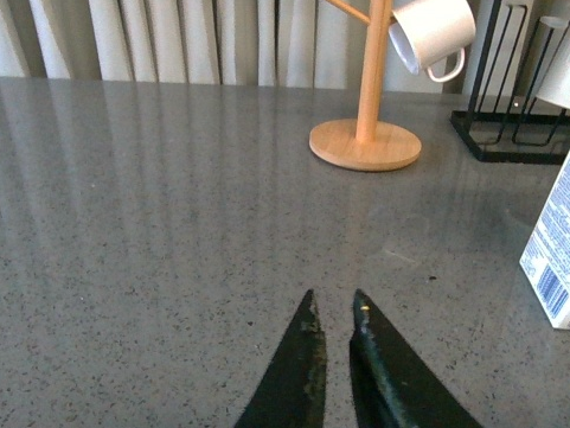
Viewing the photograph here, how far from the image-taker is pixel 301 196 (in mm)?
445

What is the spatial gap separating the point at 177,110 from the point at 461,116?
1.264 feet

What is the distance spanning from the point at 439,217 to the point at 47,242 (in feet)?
1.069

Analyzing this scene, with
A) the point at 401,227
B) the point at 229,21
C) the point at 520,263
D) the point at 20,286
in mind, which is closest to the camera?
the point at 20,286

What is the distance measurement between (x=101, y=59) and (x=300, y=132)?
0.360 m

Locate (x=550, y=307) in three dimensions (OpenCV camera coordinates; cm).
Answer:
(17.4, 6.1, 31.1)

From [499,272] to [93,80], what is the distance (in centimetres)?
63.9

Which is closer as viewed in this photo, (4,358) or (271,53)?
(4,358)

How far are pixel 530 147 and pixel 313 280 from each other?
370 millimetres

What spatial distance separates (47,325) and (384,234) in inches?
10.09

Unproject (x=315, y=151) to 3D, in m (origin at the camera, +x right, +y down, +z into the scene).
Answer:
(0.034, -0.069, 0.517)

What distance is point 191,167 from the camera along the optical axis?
19.14 inches

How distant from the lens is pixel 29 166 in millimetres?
472

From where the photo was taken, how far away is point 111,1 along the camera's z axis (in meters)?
0.669

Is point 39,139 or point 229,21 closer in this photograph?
point 39,139

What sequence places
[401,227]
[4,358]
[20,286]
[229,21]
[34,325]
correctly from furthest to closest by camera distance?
1. [229,21]
2. [401,227]
3. [20,286]
4. [34,325]
5. [4,358]

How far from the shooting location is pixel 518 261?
371 mm

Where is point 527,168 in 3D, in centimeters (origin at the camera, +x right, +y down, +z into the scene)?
(26.9, -5.0, 52.0)

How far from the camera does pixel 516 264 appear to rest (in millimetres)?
366

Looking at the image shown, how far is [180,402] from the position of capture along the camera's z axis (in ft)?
0.817

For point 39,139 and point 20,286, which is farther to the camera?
point 39,139

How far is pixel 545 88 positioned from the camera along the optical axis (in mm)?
501

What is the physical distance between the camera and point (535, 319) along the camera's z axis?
315 millimetres
